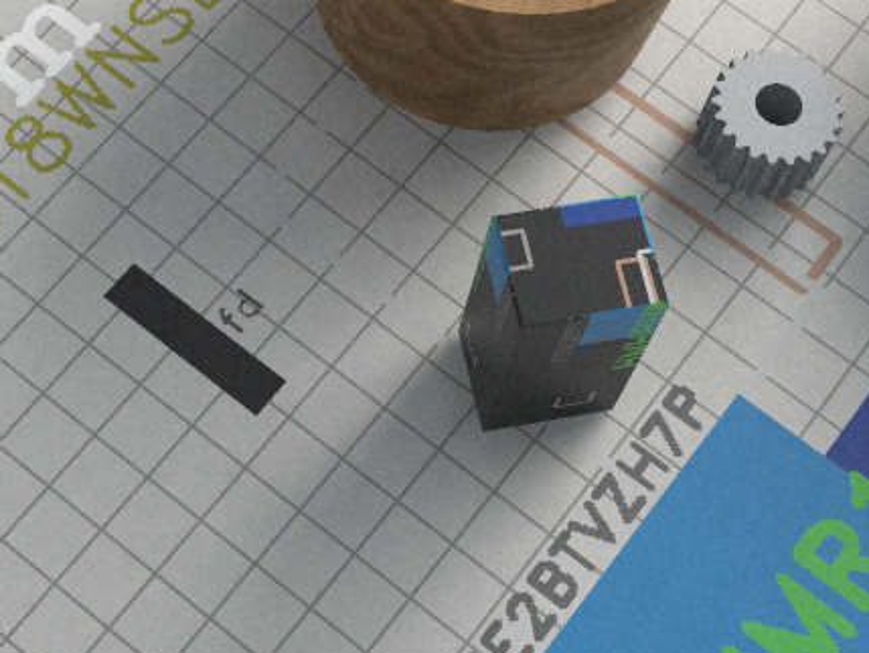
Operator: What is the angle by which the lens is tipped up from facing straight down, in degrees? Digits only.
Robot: 22
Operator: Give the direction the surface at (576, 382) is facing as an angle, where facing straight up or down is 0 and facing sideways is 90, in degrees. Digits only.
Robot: 90
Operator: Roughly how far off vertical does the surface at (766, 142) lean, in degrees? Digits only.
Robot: 90
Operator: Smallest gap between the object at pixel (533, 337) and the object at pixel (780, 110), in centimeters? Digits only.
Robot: 5
